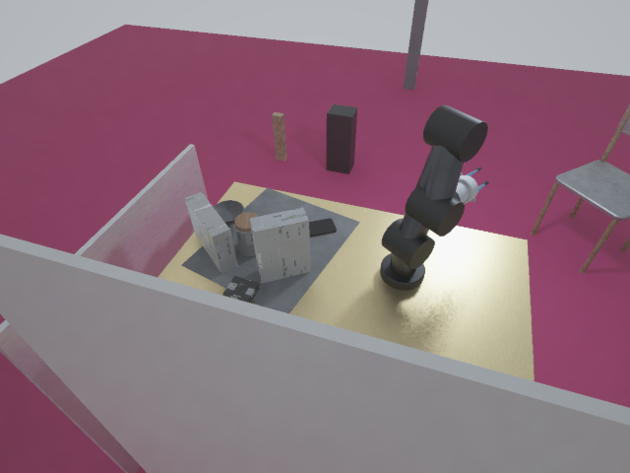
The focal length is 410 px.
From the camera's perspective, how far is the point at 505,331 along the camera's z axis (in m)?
1.146

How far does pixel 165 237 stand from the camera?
62.27 inches

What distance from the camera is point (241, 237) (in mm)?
1306

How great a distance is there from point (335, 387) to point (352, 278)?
0.735 meters

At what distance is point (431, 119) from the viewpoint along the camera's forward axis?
3.347ft

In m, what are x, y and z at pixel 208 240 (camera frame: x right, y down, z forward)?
(-0.335, 0.014, 1.279)

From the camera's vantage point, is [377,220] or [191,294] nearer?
[191,294]

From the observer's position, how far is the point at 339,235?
4.713 ft

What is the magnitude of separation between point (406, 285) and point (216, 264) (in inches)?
23.93

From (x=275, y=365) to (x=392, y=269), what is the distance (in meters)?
0.749

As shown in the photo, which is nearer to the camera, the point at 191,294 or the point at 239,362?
the point at 191,294

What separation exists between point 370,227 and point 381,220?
57 mm

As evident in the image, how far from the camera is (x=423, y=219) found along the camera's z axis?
3.527 feet

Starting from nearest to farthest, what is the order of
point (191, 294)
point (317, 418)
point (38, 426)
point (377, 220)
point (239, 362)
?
1. point (191, 294)
2. point (239, 362)
3. point (317, 418)
4. point (377, 220)
5. point (38, 426)

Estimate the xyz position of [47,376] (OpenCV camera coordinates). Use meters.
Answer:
(-0.770, 0.404, 1.177)

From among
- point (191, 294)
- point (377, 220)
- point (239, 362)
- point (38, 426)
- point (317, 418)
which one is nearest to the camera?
point (191, 294)

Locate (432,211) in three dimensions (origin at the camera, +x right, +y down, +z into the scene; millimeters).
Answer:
(303, -64, 1051)

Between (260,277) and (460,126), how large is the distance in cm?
72.3

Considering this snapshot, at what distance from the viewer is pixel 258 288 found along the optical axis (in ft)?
4.127

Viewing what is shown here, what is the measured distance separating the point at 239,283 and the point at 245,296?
0.181 feet

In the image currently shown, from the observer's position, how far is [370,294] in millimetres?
1249

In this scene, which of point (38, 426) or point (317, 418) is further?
point (38, 426)

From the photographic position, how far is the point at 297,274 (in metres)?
1.304
